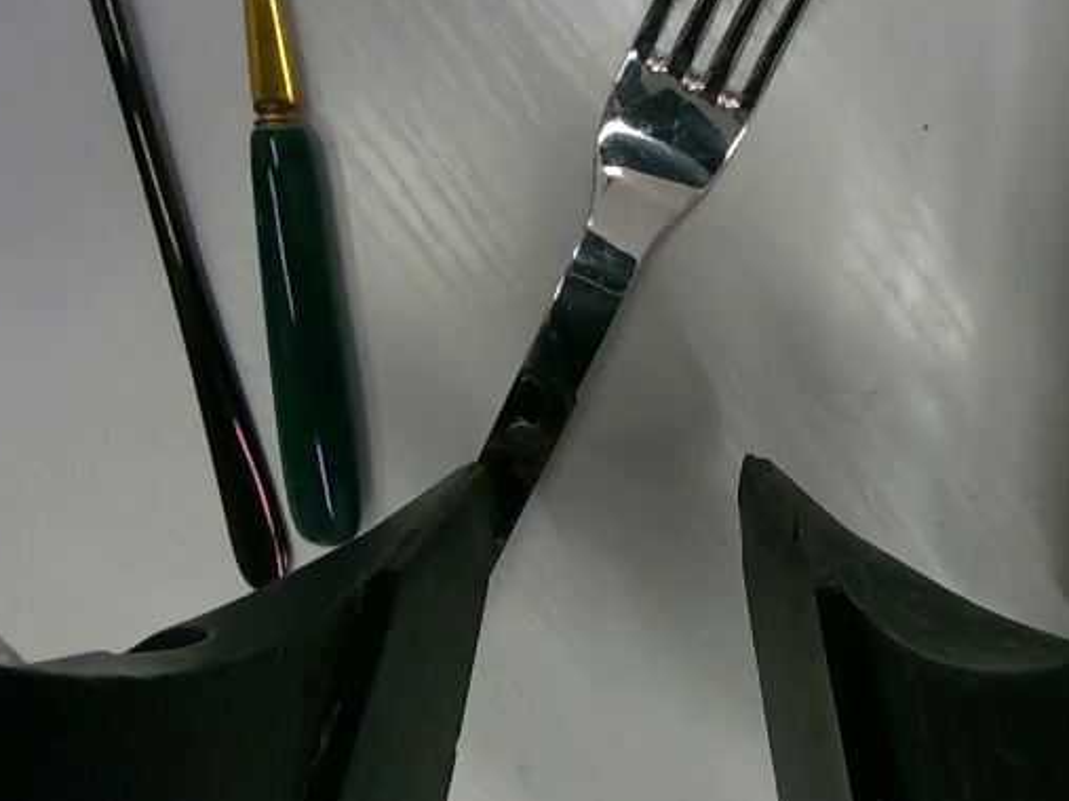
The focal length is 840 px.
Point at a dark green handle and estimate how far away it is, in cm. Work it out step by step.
Position in the image: (304, 321)
Opposite edges: (269, 338), (342, 330)
Span in the image = sqrt((342 - 269)**2 + (338 - 330)**2) = 73 px
Physical span ~ 1.3 cm
Depth = focal length * physical span / span in the image = 840 * 1.3 / 73 = 15.0 cm
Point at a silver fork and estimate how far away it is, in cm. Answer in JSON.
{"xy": [646, 152], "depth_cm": 14.9}
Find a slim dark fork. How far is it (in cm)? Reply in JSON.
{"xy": [167, 213], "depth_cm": 15.2}
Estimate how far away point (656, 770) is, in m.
0.19
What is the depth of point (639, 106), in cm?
14.7
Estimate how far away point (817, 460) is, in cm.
16.8
